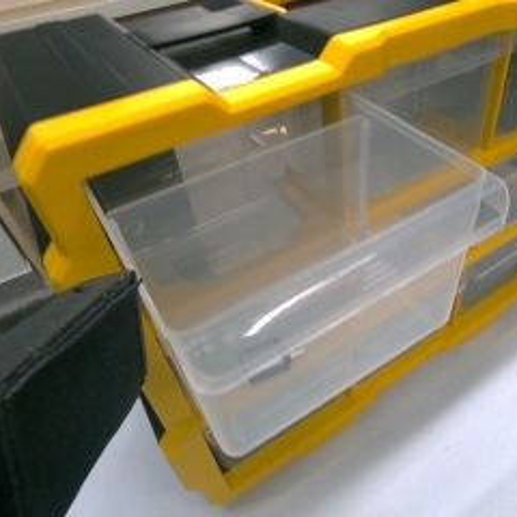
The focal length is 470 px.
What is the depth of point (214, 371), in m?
0.116
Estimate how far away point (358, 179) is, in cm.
21.8
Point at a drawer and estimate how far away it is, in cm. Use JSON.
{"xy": [313, 268], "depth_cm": 12.8}
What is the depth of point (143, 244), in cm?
17.3
